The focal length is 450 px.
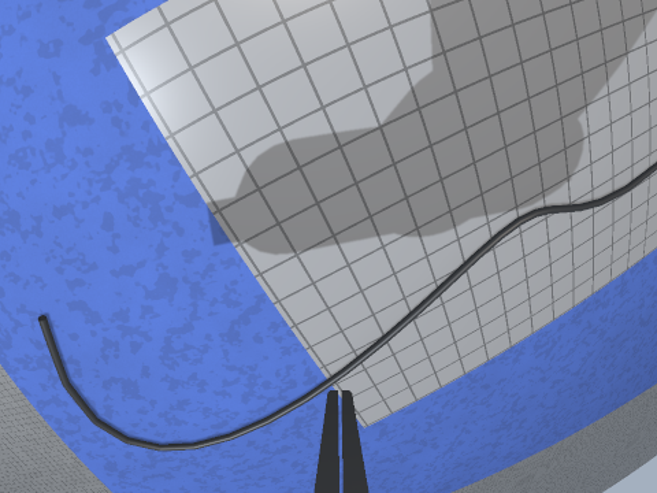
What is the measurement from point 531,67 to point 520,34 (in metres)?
0.017

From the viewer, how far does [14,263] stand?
0.159m

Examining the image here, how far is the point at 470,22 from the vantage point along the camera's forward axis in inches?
6.29

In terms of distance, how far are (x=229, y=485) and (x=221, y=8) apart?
28.4 centimetres

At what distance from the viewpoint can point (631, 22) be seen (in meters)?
0.176

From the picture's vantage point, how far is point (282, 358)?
226 millimetres

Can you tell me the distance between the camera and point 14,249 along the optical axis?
15.6cm

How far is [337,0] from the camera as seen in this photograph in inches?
5.67

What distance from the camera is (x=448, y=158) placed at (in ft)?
0.624

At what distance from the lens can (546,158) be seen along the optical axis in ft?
0.673

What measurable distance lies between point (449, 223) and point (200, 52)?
0.134 m

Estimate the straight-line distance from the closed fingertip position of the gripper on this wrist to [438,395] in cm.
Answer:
17.2

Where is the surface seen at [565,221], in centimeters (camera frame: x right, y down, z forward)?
(13.4, -1.4, 23.2)

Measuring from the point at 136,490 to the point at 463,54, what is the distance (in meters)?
0.319

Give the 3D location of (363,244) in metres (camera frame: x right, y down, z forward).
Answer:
(0.016, -0.001, 0.202)

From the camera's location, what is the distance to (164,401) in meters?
0.221

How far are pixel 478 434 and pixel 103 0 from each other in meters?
0.371

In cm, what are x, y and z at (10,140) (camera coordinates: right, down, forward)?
(-11.7, -3.9, 13.5)

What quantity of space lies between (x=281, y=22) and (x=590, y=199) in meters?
0.194
